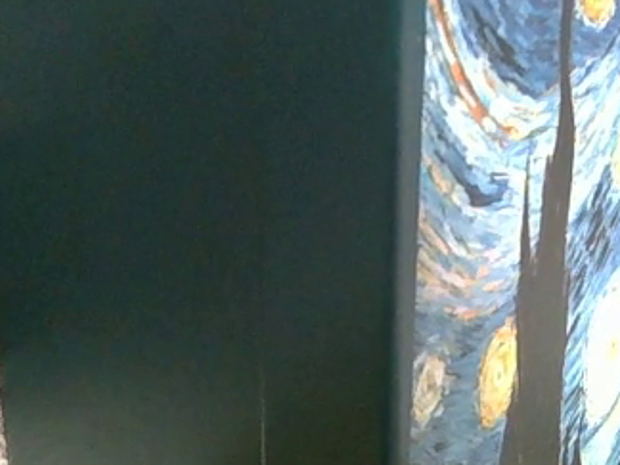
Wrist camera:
(1) Between the point at (368, 207) and the point at (119, 381), how far is it?
(A) 0.044 m (B) 0.076 m
Solution: A
(2) Say which is more distant from the camera: the point at (56, 66) or the point at (353, 263).
(A) the point at (353, 263) (B) the point at (56, 66)
Solution: B
(3) Need to know if the point at (368, 207) is further from the camera than the point at (37, 377).
(A) Yes (B) No
Solution: B
(4) What's the distance to the point at (529, 52) from the camera position?
(A) 0.163 m (B) 0.037 m (C) 0.078 m (D) 0.343 m
Solution: C
(5) How much distance separates the camera from the point at (119, 381)?
(A) 0.022 m (B) 0.035 m (C) 0.057 m (D) 0.091 m
Solution: D
